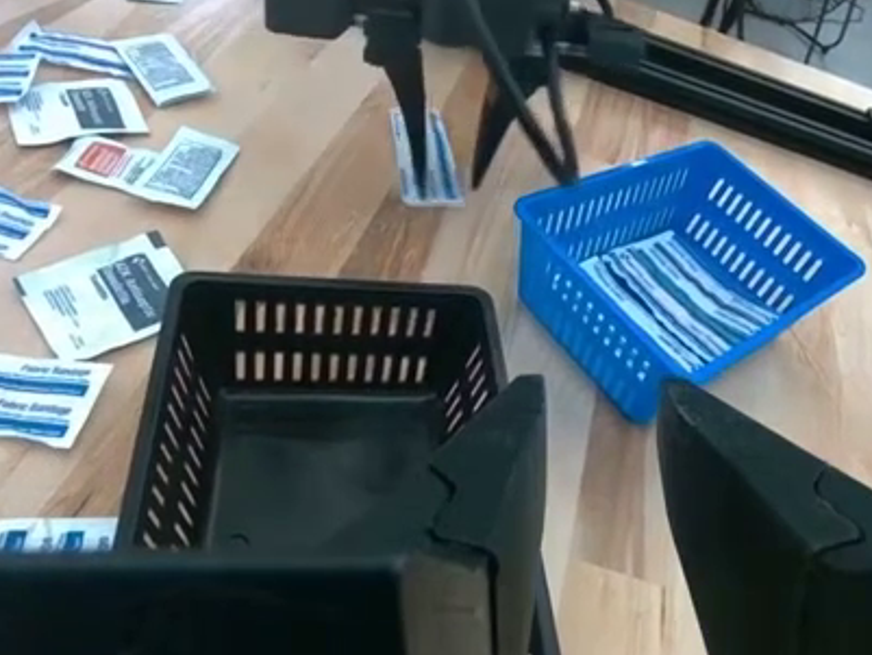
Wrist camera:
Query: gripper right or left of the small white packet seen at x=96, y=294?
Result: Right
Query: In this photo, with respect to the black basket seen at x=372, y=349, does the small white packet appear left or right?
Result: Left
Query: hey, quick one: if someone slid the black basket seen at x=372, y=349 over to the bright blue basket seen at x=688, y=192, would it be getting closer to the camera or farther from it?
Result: Farther
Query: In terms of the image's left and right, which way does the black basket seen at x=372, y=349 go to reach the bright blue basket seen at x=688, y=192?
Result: Right
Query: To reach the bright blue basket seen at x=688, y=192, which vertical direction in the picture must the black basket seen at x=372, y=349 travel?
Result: Up
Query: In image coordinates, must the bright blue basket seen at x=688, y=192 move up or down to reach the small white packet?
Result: Down
